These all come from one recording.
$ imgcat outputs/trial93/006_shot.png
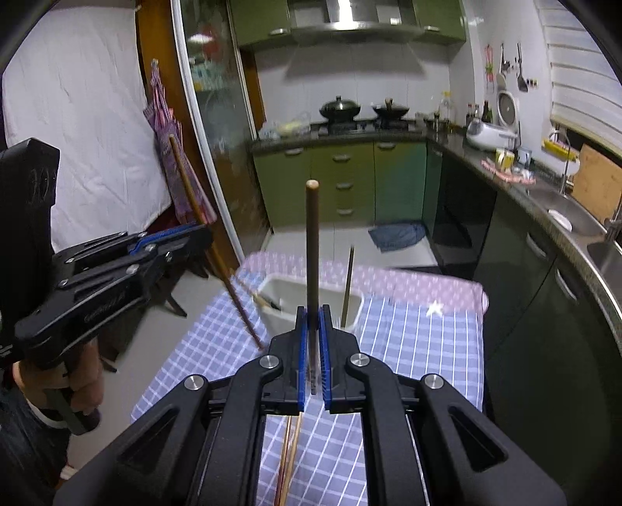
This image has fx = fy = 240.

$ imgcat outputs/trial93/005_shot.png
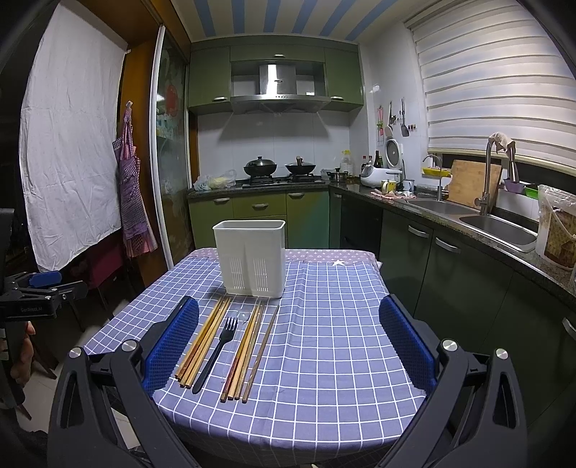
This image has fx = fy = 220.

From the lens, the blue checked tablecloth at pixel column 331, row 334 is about 355 millimeters away.
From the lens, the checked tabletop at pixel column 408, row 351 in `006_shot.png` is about 382 millimeters away.
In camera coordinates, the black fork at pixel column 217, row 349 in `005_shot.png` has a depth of 327 millimeters.
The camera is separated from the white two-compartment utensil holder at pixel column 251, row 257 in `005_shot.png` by 446 millimeters.
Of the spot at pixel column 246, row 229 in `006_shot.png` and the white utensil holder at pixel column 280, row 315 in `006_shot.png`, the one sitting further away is the spot at pixel column 246, row 229 in `006_shot.png`.
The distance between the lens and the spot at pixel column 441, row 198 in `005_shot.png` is 1131 millimeters.
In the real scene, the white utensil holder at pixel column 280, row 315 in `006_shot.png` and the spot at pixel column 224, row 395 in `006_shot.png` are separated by 230 millimeters, point to point.
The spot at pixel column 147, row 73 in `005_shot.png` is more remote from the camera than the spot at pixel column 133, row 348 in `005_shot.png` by 918 millimeters.
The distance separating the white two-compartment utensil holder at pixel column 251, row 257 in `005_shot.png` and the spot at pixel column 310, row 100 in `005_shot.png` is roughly 1904 millimeters.
